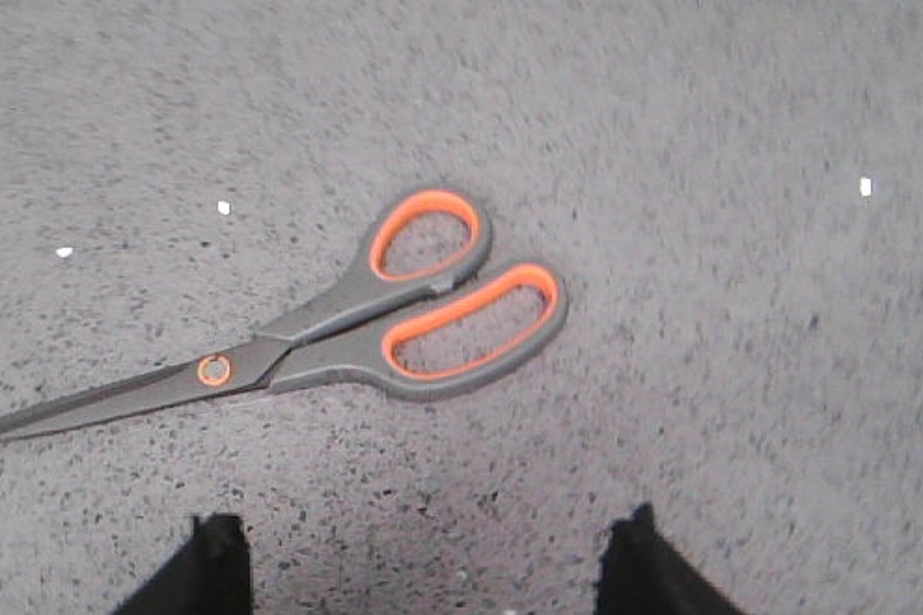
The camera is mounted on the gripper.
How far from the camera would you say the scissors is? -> Somewhere near 0.300 m.
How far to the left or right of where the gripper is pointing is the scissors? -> 0.024 m left or so.
